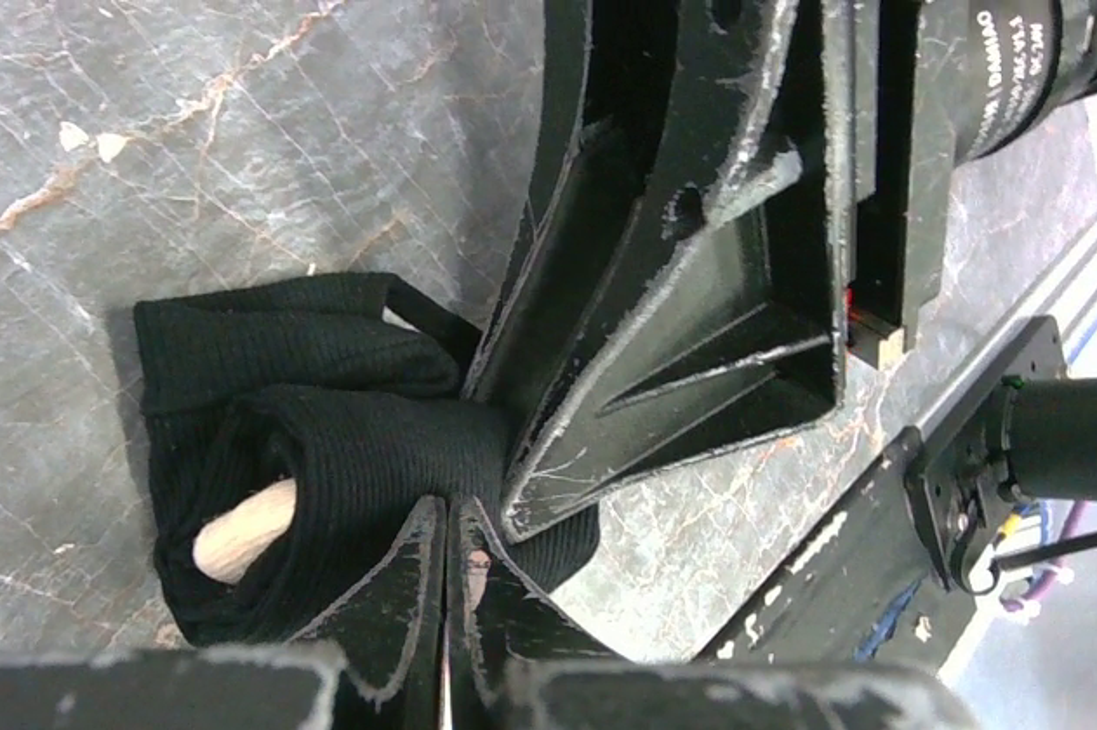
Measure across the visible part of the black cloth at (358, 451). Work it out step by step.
Actual span ≈ 7.5 cm
Edges: (151, 469), (507, 439)
Span in the image = √((507 - 151)² + (469 - 439)²) = 357 px
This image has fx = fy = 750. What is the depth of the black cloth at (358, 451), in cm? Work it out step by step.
Distance from the camera = focal length · actual span / span in the image = 750 · 7.5 / 357 = 15.8 cm
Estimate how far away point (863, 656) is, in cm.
32.1
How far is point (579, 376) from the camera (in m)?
0.150
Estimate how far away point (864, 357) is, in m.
0.161
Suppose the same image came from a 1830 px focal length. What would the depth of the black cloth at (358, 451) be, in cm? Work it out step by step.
Distance from the camera = focal length · actual span / span in the image = 1830 · 7.5 / 357 = 38.4 cm
